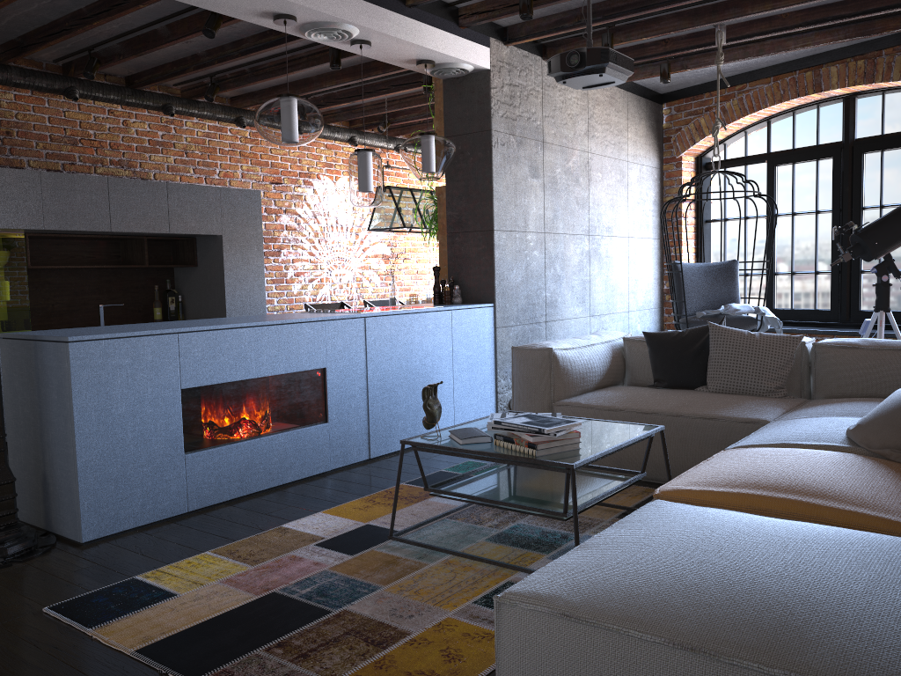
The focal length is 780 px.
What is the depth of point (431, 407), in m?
2.995
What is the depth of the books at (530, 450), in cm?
285.3
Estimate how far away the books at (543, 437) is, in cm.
286.0
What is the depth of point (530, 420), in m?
3.251
